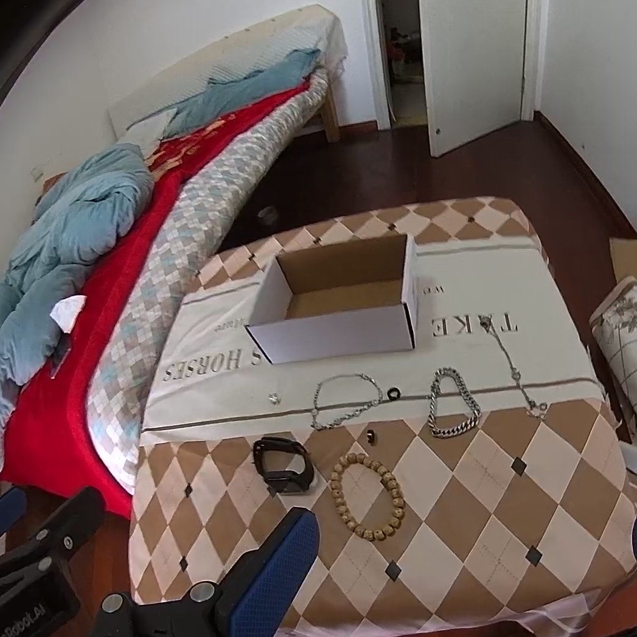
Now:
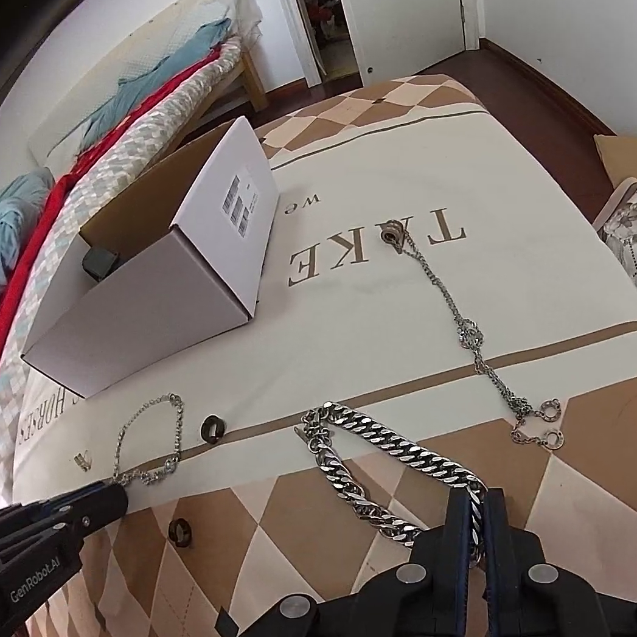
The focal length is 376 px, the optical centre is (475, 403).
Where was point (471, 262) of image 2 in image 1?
[519, 343]
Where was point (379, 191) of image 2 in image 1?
[476, 295]
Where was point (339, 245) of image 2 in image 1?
[459, 322]
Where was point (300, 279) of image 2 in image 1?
[439, 334]
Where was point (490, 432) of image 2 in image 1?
[519, 411]
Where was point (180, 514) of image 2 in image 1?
[369, 429]
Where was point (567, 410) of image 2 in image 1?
[550, 407]
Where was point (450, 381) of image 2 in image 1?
[505, 390]
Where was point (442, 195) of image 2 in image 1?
[508, 304]
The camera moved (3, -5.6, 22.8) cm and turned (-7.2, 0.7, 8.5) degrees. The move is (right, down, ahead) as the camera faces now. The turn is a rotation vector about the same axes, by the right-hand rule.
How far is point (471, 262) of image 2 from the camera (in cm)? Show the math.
In image 1: (519, 343)
Lens distortion: too large to triangulate
Depth ≈ 17.1 cm
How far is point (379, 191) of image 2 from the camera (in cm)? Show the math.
In image 1: (476, 295)
Lens distortion: too large to triangulate
Depth ≈ 19.8 cm
